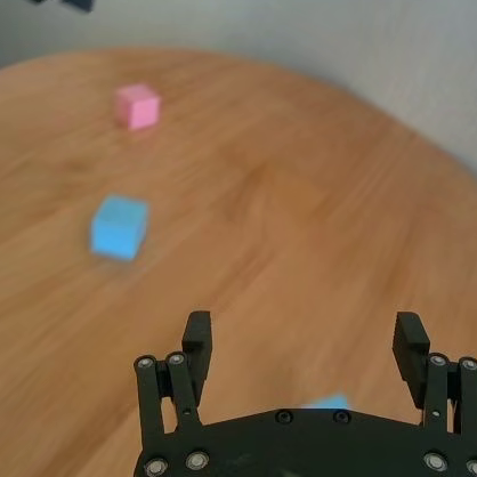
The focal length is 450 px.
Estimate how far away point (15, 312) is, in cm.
27.7
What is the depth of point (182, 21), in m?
0.875
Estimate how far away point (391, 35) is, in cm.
59.7
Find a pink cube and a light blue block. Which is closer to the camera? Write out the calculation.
Pink cube: pixel (138, 103), depth ~ 43.7 cm
Light blue block: pixel (120, 219), depth ~ 31.2 cm
Compare the depths: 31.2 < 43.7
Closer: light blue block
